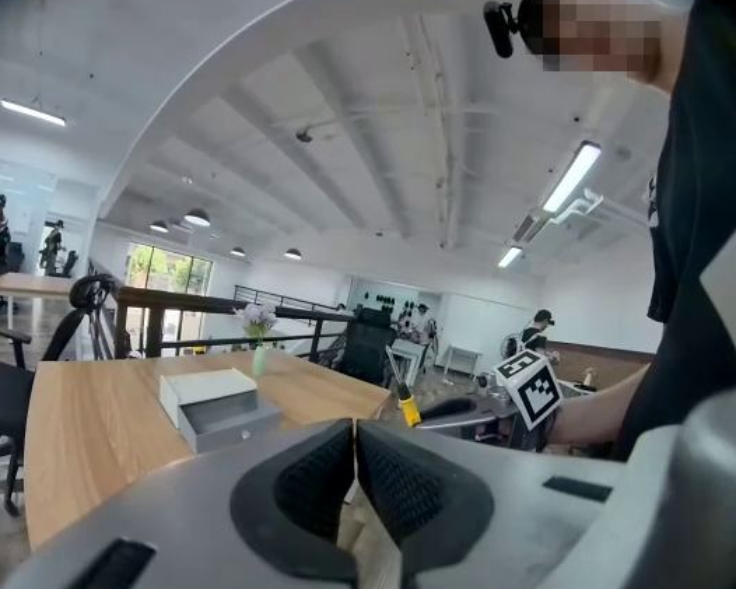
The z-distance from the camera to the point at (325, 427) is 9 cm.
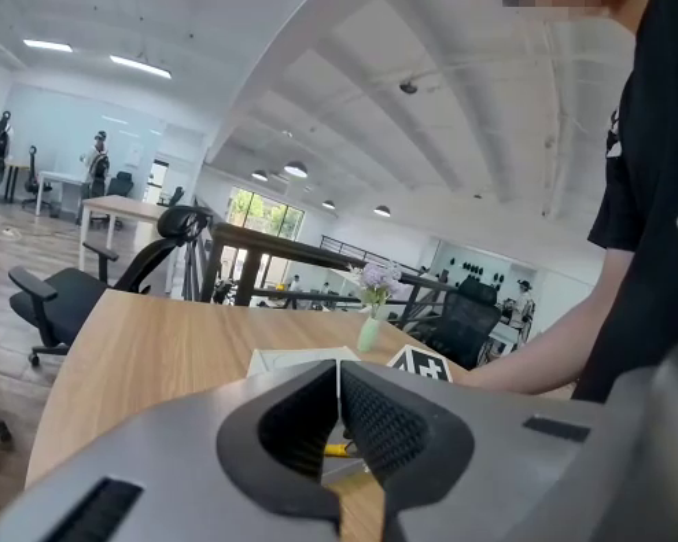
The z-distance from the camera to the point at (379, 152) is 455 cm.
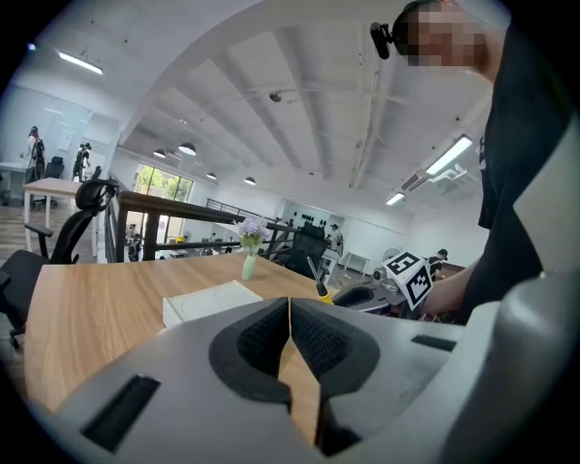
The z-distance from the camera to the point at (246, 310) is 8 cm.
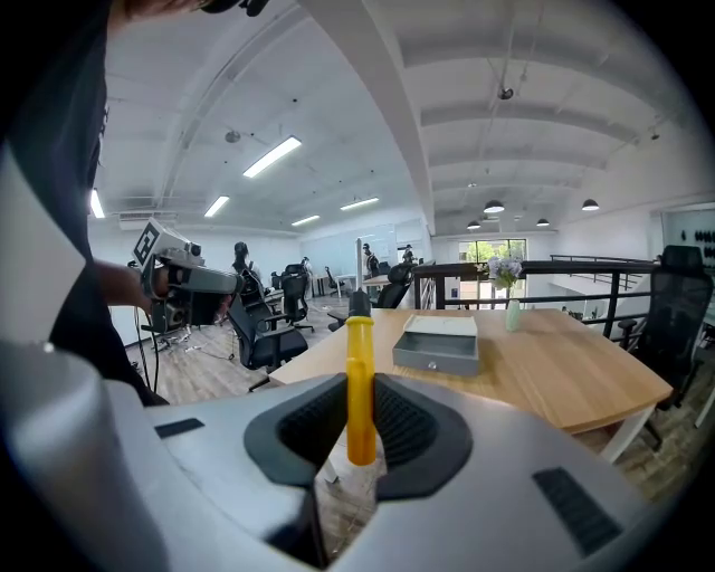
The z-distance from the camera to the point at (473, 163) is 313 cm.
